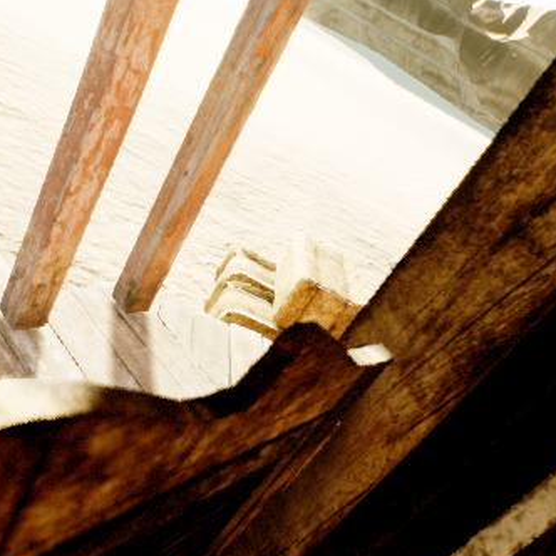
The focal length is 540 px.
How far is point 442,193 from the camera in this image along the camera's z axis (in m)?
15.8

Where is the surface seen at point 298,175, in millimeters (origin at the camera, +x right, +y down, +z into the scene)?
(311, -1809, 9548)

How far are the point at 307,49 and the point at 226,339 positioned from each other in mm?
45169

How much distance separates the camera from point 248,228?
20.7 ft

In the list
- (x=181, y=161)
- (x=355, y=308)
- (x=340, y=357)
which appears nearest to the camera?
(x=340, y=357)

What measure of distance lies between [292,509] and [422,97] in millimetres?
82082

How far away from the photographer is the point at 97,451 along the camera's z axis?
264 mm

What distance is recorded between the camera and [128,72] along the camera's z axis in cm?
197

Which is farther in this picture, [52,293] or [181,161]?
[181,161]

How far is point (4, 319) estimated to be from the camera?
247 centimetres

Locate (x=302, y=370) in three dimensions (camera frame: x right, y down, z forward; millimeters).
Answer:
(16, 72, 422)

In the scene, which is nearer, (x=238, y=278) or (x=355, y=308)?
(x=355, y=308)

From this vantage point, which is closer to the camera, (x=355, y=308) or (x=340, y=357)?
(x=340, y=357)

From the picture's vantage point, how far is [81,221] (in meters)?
2.30

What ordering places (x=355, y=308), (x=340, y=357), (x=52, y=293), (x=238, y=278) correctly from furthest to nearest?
1. (x=238, y=278)
2. (x=355, y=308)
3. (x=52, y=293)
4. (x=340, y=357)

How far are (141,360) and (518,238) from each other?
8.05ft

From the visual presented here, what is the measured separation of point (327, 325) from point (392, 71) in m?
82.9

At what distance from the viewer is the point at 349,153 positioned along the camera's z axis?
1382 cm

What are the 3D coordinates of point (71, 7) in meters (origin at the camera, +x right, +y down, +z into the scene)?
(-4.82, -6.30, 11.86)

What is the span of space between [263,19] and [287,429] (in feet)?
7.42

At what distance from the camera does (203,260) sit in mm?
5069

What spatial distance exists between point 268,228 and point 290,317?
3000mm

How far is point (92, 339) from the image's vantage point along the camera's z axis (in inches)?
107
